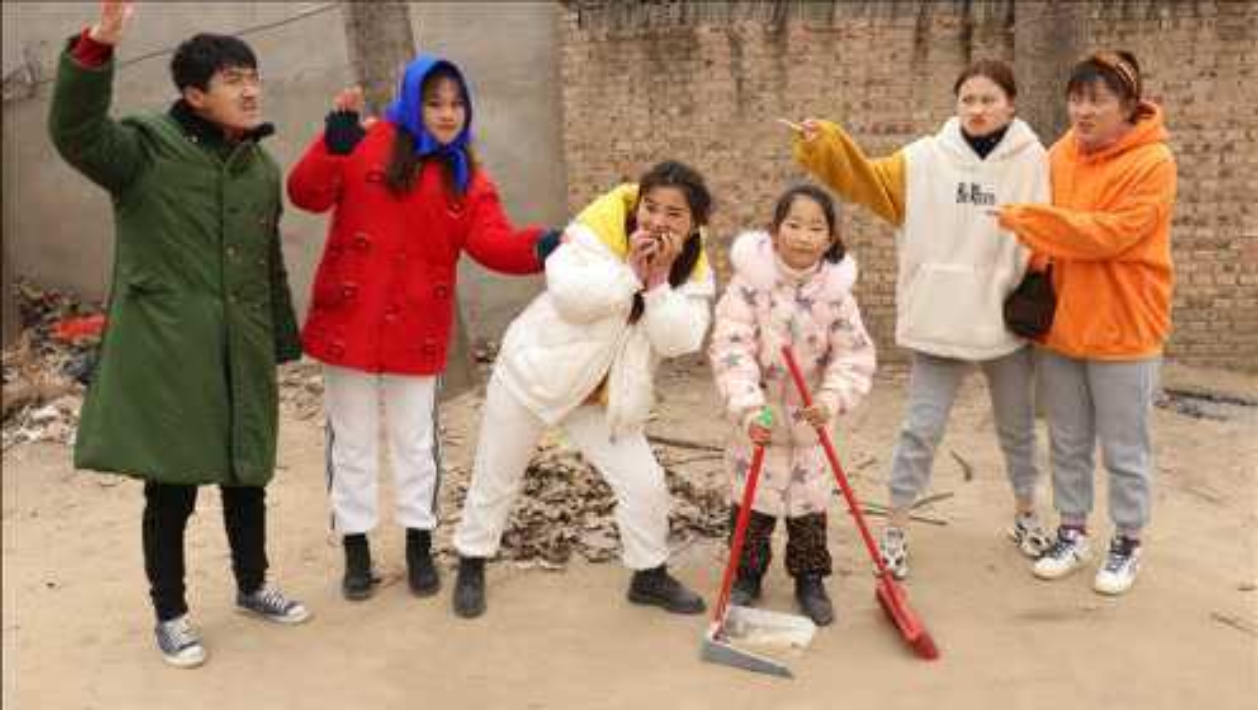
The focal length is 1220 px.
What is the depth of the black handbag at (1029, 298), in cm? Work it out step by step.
Opposite edges: (1030, 267), (1031, 341)
Physical size ≈ 23.7 cm
Size in the image = √((1031 - 1030)² + (341 - 267)²) = 74 px
Distance from the camera = focal length · physical size / size in the image = 1220 · 23.7 / 74 = 390.7 cm
